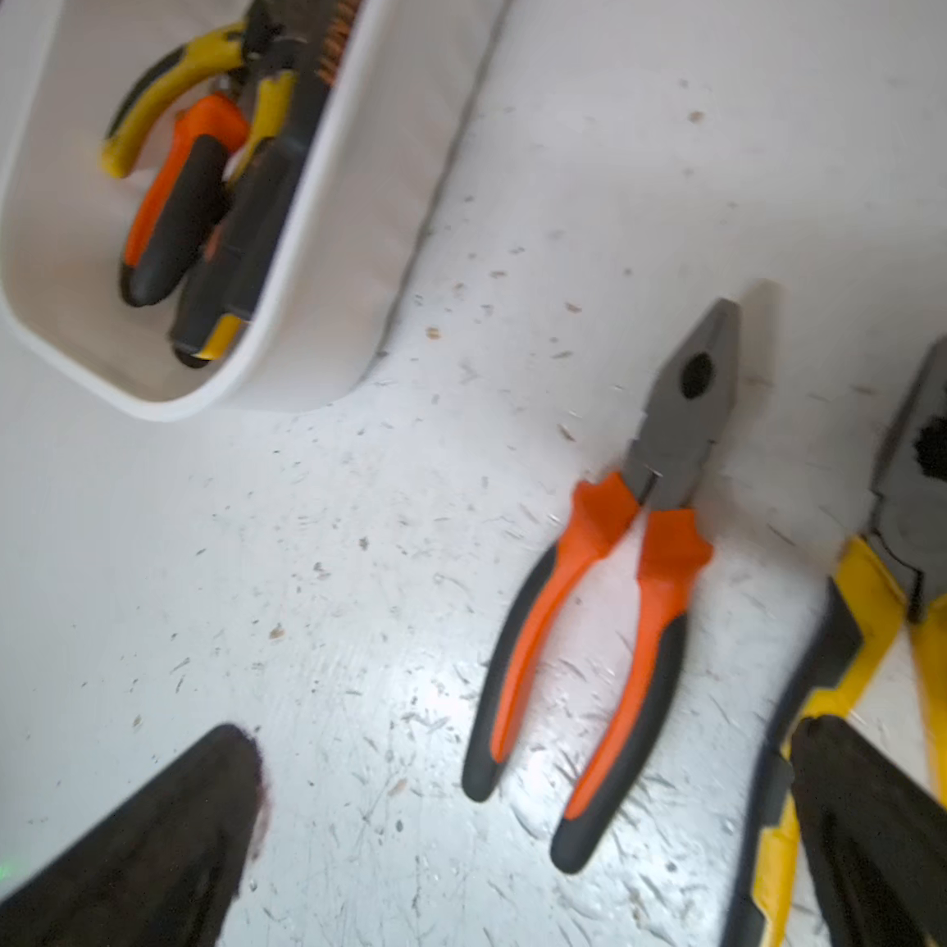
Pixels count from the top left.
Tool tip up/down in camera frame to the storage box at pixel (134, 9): up
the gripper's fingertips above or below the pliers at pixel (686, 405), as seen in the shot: below
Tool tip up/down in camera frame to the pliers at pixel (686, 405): up
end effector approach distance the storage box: 24.2 centimeters
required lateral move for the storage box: left
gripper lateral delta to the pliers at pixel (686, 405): right 4.7 centimeters
